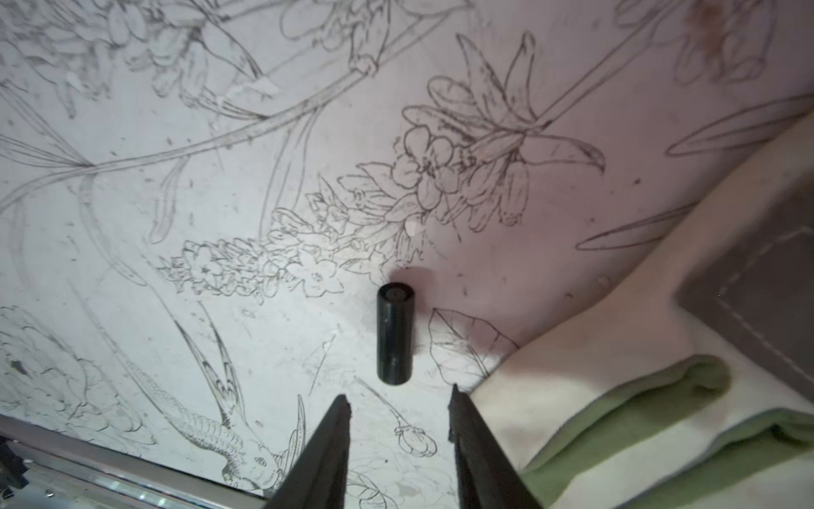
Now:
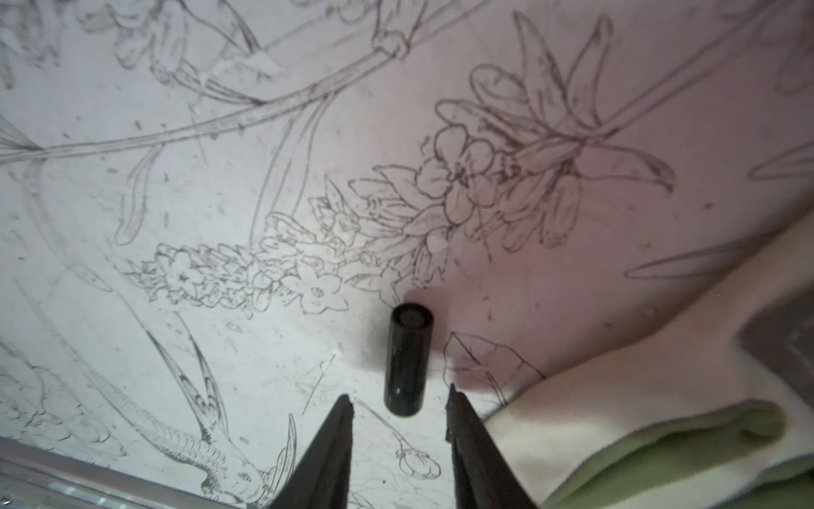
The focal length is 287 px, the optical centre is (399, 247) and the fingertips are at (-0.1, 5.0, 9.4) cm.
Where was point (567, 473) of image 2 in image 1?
[546, 439]
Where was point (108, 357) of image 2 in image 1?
[142, 347]
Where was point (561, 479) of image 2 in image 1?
[541, 445]
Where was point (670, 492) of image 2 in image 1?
[641, 452]
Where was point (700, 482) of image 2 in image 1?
[664, 439]
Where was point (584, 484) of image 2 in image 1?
[562, 449]
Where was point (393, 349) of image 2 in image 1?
[382, 324]
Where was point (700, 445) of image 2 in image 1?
[660, 402]
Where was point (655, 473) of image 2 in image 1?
[625, 433]
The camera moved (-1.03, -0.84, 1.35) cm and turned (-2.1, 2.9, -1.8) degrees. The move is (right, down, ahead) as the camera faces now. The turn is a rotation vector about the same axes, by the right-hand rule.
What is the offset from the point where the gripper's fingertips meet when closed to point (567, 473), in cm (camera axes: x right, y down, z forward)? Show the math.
Match in image 1: (546, 439)
Lens distortion: small
With the camera's turn undone = (546, 439) rotated by (2.1, -2.9, 1.8) degrees = (519, 424)
Shift in y = 424 - 473 = -49 px
Pixels from centre = 424 - 247 = 177 px
Depth = (focal length * move down - pixels from centre * move ahead) / shift = (287 * (-0.84) - 177 * 1.35) / (-49) = (-241.08 - 238.95) / (-49) = -480.03 / (-49) = 9.8 cm
Right of the camera ≈ 5.7 cm
Down from the camera ≈ 7.2 cm
Offset = (right, down, depth) - fingertips = (5.7, 7.2, 9.8) - (-0.1, 5.0, 9.4) = (5.8, 2.2, 0.4) cm
Between the fingers? no
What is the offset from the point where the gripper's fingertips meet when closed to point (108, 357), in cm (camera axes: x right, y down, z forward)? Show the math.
Match in image 1: (142, 347)
Lens distortion: small
With the camera's turn undone = (142, 347) rotated by (2.1, -2.9, 1.8) degrees = (115, 331)
Shift in y = 331 - 357 = -26 px
Pixels from centre = 331 - 247 = 84 px
Depth = (focal length * move down - pixels from centre * move ahead) / shift = (287 * (-0.84) - 84 * 1.35) / (-26) = (-241.08 - 113.4) / (-26) = -354.48 / (-26) = 13.6 cm
Right of the camera ≈ -13.8 cm
Down from the camera ≈ 4.9 cm
Offset = (right, down, depth) - fingertips = (-13.8, 4.9, 13.6) - (-0.1, 5.0, 9.4) = (-13.7, -0.1, 4.2) cm
Between the fingers? no
